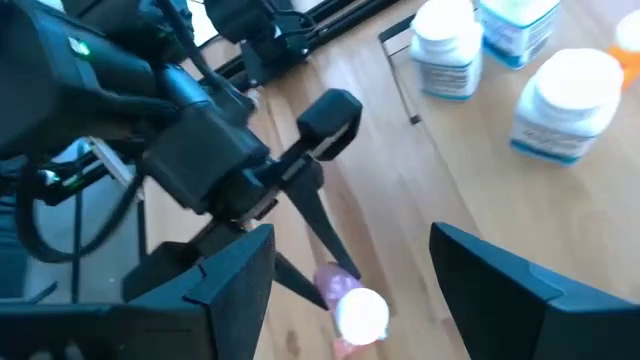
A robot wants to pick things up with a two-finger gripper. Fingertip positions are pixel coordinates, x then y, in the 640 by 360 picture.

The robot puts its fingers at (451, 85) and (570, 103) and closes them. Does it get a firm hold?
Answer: No

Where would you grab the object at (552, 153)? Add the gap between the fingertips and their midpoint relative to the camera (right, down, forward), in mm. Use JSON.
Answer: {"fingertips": [[498, 95], [638, 111]], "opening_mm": 76, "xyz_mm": [152, -50, 207]}

